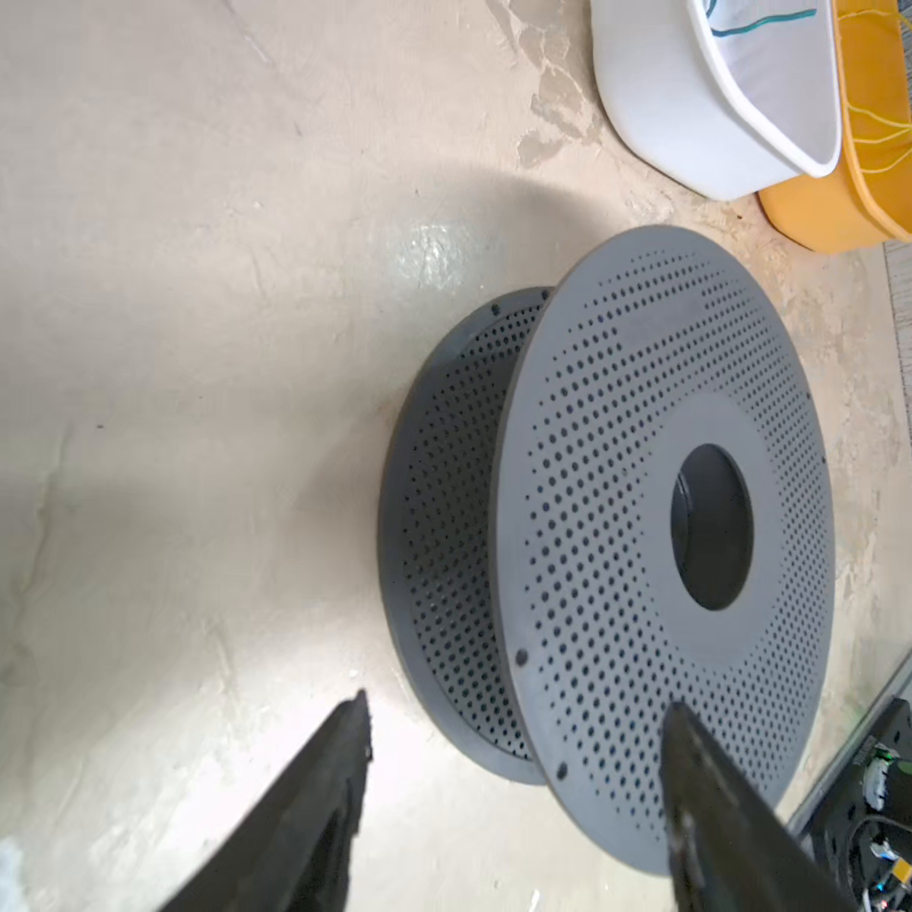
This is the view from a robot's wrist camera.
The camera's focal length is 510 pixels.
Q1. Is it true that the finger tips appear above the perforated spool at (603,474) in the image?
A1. no

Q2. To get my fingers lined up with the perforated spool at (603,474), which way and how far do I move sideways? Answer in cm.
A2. 2.6 to the right

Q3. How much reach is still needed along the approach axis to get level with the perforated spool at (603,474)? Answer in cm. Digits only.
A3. 6.3

